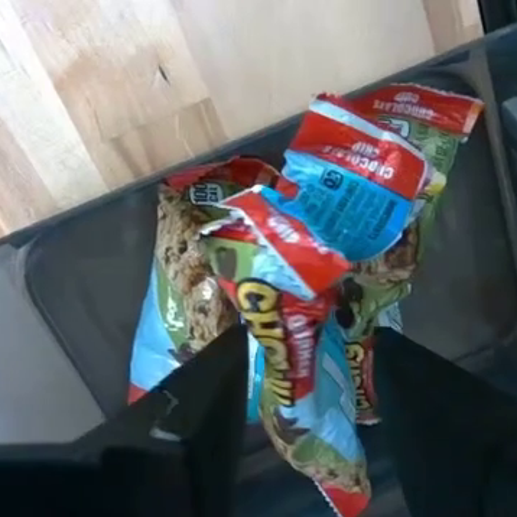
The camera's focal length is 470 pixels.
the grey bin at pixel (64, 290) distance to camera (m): 0.165
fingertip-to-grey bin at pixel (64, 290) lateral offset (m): left by 0.082
